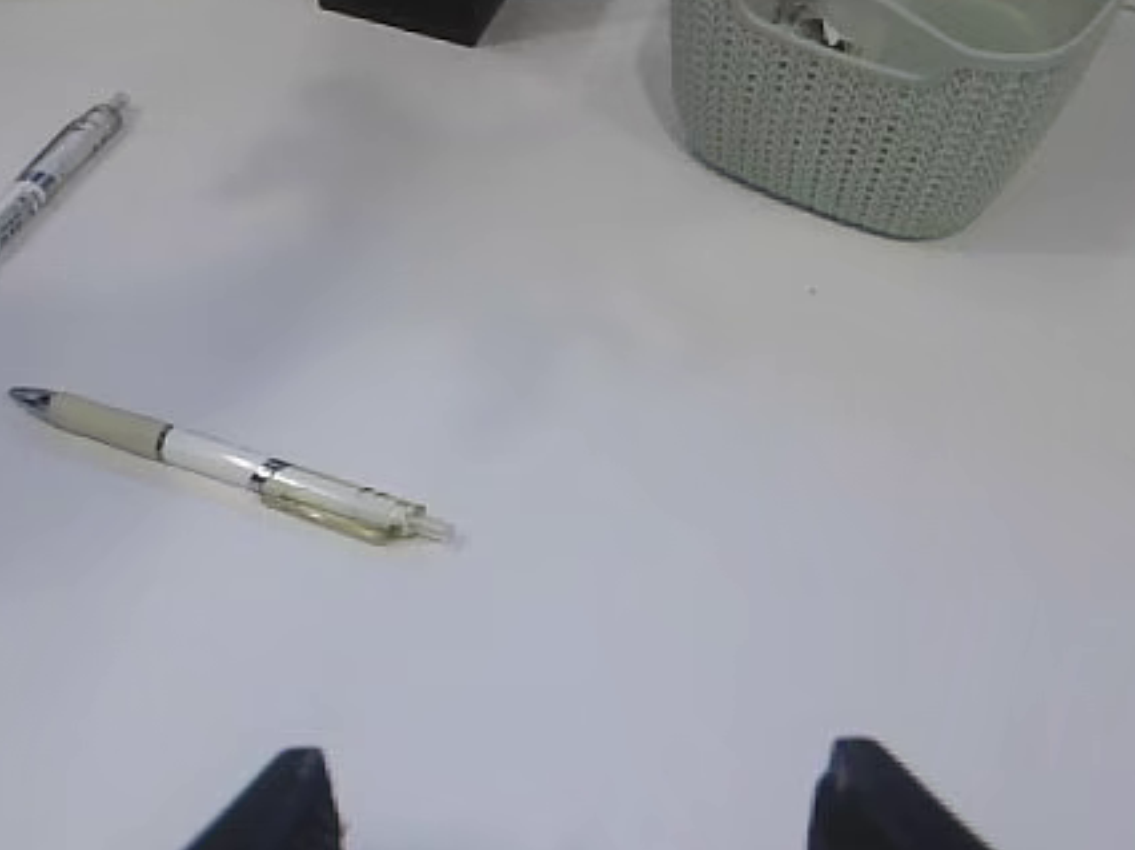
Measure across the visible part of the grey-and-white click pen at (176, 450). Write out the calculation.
Actual size ~ 14.8 cm
Opposite edges: (11, 395), (445, 540)
Size in the image = sqrt((445 - 11)**2 + (540 - 395)**2) = 458 px
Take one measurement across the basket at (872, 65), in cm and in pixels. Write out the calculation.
Actual size ~ 14.3 cm
Opposite edges: (675, 78), (1077, 78)
Size in the image = 1077 - 675 = 402 px
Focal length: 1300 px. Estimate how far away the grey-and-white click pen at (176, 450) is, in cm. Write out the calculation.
Depth = focal length * actual size / size in the image = 1300 * 14.8 / 458 = 42.0 cm
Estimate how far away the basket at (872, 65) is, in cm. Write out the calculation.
Depth = focal length * actual size / size in the image = 1300 * 14.3 / 402 = 46.2 cm
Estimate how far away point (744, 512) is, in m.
0.418
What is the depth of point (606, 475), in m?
0.423
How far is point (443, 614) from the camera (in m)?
0.387
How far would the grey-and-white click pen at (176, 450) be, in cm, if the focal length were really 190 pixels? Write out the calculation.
Depth = focal length * actual size / size in the image = 190 * 14.8 / 458 = 6.1 cm
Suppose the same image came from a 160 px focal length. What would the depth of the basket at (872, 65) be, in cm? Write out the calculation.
Depth = focal length * actual size / size in the image = 160 * 14.3 / 402 = 5.7 cm
